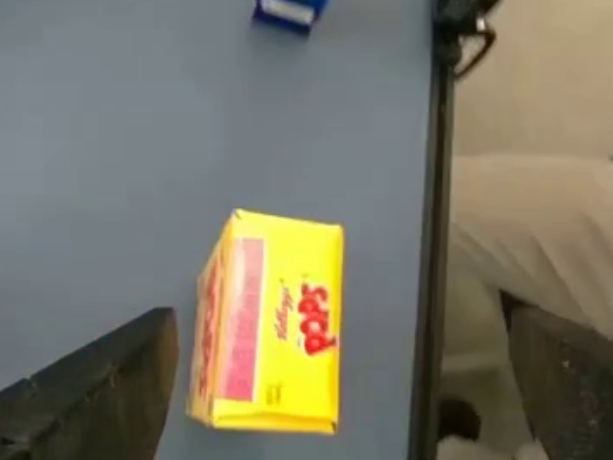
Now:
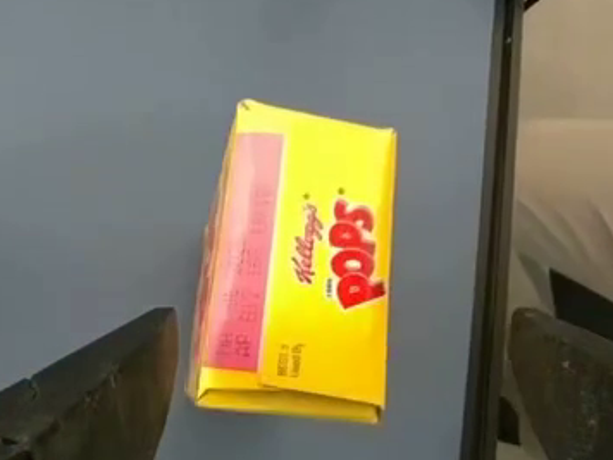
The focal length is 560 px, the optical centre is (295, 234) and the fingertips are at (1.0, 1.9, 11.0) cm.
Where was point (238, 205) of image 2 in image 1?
[235, 290]
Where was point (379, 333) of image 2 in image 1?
[333, 371]
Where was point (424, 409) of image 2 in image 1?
[377, 417]
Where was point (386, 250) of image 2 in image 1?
[337, 313]
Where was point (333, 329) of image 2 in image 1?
[301, 371]
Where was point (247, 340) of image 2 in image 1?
[245, 382]
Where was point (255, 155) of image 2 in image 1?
[245, 255]
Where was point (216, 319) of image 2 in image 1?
[223, 367]
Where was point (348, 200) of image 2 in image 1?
[310, 282]
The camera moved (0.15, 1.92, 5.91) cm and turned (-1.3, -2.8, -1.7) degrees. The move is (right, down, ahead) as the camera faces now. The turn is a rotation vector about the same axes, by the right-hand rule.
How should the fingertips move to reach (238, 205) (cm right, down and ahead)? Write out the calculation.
In image 1: (235, 290)
Lens distortion: small
Corrected for the turn = (235, 290) rotated by (1.3, 2.8, 1.7) degrees = (261, 276)
Disparity in y = 276 - 205 = 71 px
Pixels from centre = 276 - 234 = 42 px
Depth = (focal length * move down - pixels from centre * move ahead) / disparity = (560 * 1.92 - 42 * 5.91) / 71 = (1075.2 - 248.22) / 71 = 826.98 / 71 = 11.6 cm
Right of the camera = (x - centre x) * depth / focal length = (238 - 295) * 11.6 / 560 = -1.2 cm
Down from the camera = (y - centre y) * depth / focal length = (205 - 234) * 11.6 / 560 = -0.6 cm
From the fingertips = (right, down, depth) - fingertips = (-1.2, -0.6, 11.6) - (1.0, 1.9, 11.0) = (-2.2, -2.5, 0.6) cm
Between the fingers? no
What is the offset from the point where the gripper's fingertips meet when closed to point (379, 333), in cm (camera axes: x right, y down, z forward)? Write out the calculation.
In image 1: (333, 371)
Lens distortion: small
Corrected for the turn = (333, 371) rotated by (1.3, 2.8, 1.7) degrees = (356, 360)
Disparity in y = 360 - 333 = 27 px
Pixels from centre = 360 - 234 = 126 px
Depth = (focal length * move down - pixels from centre * move ahead) / disparity = (560 * 1.92 - 126 * 5.91) / 27 = (1075.2 - 744.66) / 27 = 330.54 / 27 = 12.2 cm
Right of the camera = (x - centre x) * depth / focal length = (379 - 295) * 12.2 / 560 = 1.8 cm
Down from the camera = (y - centre y) * depth / focal length = (333 - 234) * 12.2 / 560 = 2.2 cm
From the fingertips = (right, down, depth) - fingertips = (1.8, 2.2, 12.2) - (1.0, 1.9, 11.0) = (0.8, 0.3, 1.2) cm
Between the fingers? maybe
